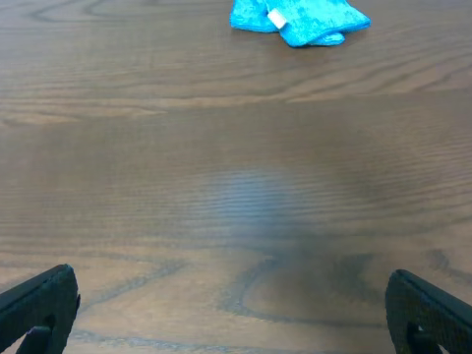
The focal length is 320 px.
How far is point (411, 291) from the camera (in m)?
0.080
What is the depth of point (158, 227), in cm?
29.9
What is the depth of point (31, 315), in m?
0.076
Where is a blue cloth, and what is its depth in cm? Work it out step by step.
Pixel: (320, 19)
Endpoints: (230, 23), (370, 23)
Size in pixels = 370 − 230 = 140 px
True size ≈ 18.3 cm
Depth = focal length × true size ÷ size in pixels = 320 × 18.3 ÷ 140 = 41.8 cm
